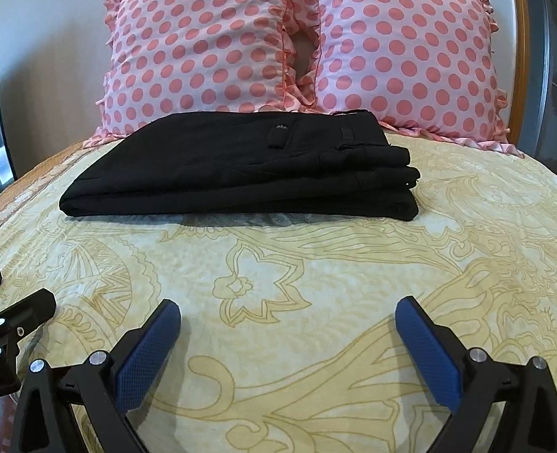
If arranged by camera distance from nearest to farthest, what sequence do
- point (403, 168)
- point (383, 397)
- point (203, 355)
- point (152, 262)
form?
point (383, 397) → point (203, 355) → point (152, 262) → point (403, 168)

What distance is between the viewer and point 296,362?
0.09 metres

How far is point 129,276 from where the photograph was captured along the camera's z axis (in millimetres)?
134

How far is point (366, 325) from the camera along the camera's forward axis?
10.6cm

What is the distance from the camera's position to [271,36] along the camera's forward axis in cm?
38.5

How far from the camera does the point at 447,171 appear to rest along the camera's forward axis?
0.816 feet

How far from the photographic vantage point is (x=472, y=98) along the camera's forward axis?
1.063 feet

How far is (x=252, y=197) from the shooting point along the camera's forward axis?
6.59 inches

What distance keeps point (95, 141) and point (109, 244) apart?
0.48m

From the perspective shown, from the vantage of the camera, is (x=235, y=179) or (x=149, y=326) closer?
(x=149, y=326)

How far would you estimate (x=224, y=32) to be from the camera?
0.37m

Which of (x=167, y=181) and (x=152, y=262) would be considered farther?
(x=167, y=181)

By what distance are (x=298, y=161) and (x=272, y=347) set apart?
0.12 metres

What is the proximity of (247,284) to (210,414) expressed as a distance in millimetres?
69

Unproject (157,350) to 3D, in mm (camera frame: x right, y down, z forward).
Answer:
(-47, 47, 83)

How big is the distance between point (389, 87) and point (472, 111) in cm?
16.8

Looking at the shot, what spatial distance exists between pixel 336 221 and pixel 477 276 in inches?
4.01

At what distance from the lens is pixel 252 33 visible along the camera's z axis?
1.227 feet

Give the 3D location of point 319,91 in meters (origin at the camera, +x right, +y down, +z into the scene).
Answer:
(0.073, -0.247, 0.425)

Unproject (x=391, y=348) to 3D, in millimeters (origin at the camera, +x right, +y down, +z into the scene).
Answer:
(48, 52, 94)

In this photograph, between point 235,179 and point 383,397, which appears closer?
point 383,397

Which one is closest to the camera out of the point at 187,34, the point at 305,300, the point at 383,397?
the point at 383,397

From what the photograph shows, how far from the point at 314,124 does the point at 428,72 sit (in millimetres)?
259
